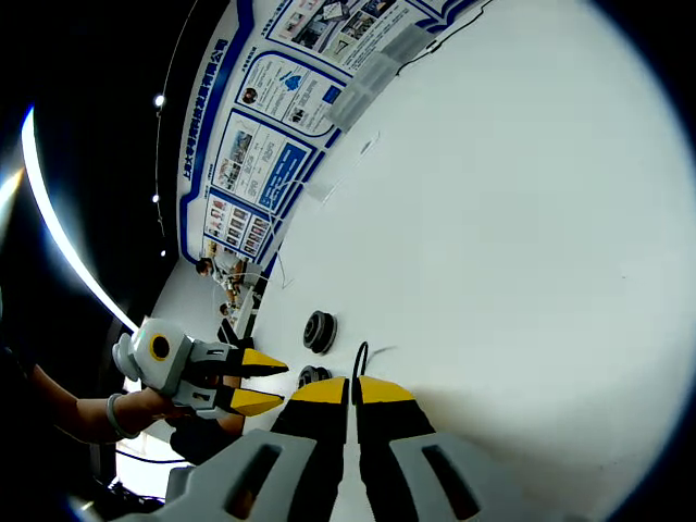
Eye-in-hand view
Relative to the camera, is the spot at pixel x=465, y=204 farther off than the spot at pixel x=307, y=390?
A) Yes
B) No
A
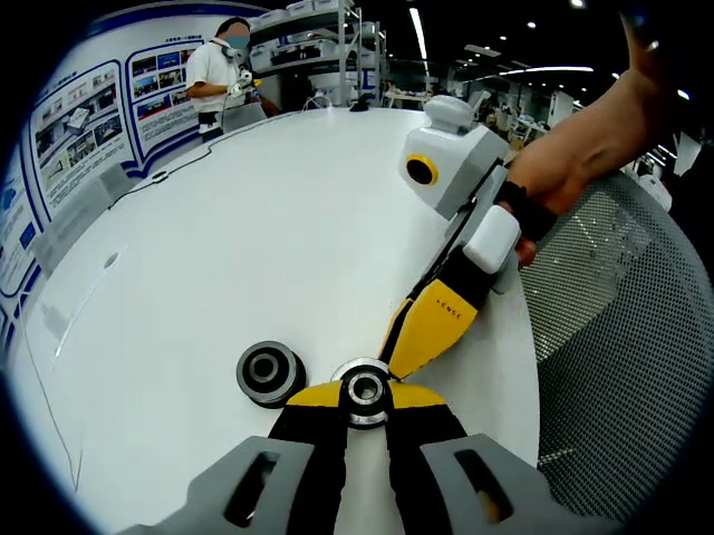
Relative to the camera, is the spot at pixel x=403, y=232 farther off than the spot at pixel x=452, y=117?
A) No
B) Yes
B
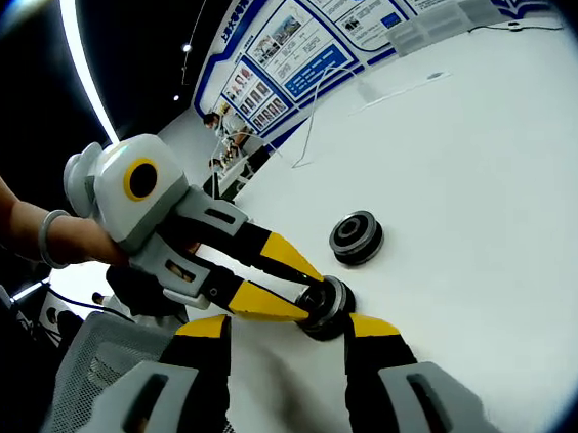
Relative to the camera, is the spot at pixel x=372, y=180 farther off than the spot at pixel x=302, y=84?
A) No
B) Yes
A
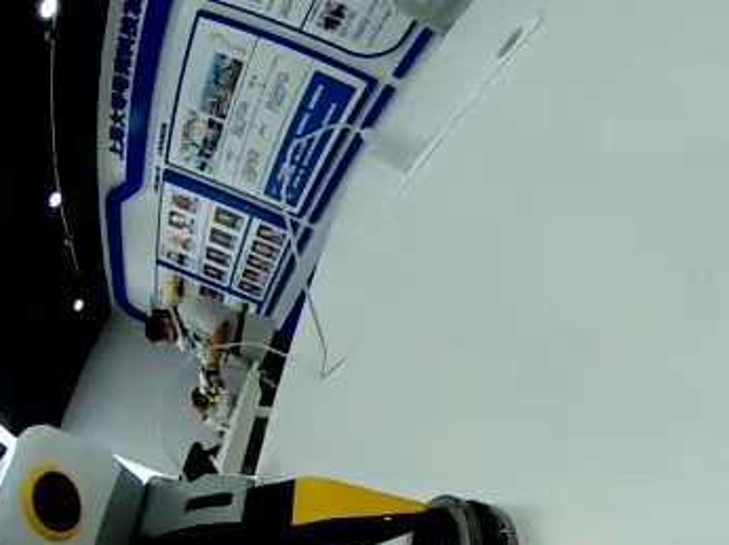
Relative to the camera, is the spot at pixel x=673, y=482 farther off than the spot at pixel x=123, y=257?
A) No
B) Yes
A
